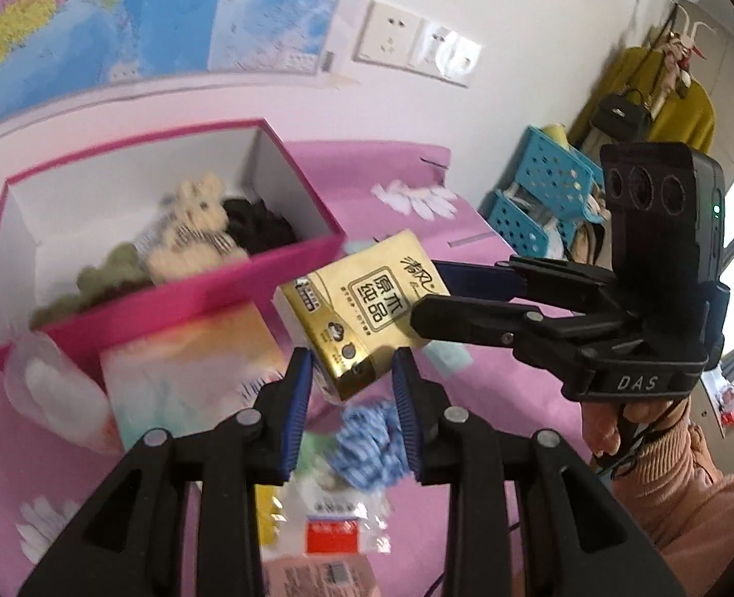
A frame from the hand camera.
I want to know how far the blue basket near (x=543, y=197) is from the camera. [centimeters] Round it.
Estimated at 71 cm.
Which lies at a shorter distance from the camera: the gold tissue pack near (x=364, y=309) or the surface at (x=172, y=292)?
Should be the gold tissue pack near (x=364, y=309).
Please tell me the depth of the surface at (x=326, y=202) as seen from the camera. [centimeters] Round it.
Close to 38 cm.
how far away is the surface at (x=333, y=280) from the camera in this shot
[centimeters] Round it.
Somewhere near 13 cm.
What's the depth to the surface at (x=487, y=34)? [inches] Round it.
Approximately 14 in.
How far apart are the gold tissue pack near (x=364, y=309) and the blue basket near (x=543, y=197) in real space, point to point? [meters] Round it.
roughly 0.80 m
